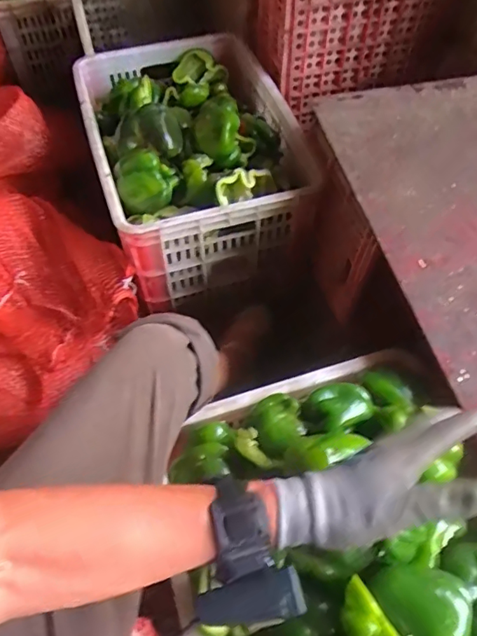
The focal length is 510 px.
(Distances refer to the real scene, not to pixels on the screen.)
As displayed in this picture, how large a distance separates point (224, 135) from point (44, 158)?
0.46 m

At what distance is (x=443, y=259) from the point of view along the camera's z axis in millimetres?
664

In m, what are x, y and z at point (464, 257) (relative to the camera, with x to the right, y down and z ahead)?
(0.296, -0.079, 0.667)

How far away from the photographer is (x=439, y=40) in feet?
3.30

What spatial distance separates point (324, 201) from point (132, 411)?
0.53 meters

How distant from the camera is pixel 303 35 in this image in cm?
94.2

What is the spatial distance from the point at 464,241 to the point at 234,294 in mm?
431

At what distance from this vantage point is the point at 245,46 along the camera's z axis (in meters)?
1.12

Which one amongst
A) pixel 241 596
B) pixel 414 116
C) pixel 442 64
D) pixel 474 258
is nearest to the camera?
pixel 241 596

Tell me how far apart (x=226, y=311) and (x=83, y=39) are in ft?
1.99

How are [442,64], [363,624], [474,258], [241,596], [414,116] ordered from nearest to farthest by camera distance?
[241,596] → [363,624] → [474,258] → [414,116] → [442,64]

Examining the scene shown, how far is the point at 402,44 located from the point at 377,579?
0.96 meters

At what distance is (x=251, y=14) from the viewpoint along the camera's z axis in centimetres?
107.8

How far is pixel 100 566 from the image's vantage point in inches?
12.92

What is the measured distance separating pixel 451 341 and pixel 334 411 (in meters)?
0.16

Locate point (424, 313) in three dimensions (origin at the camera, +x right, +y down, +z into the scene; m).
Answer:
(0.221, -0.005, 0.608)

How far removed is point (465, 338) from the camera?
1.932ft

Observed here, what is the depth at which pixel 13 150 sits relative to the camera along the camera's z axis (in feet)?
3.50

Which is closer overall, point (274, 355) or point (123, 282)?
point (123, 282)

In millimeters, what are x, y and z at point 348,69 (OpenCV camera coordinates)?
(219, -495, 1018)

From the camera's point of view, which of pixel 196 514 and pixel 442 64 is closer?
pixel 196 514

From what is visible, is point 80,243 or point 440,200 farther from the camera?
point 80,243

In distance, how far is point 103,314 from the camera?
2.911ft
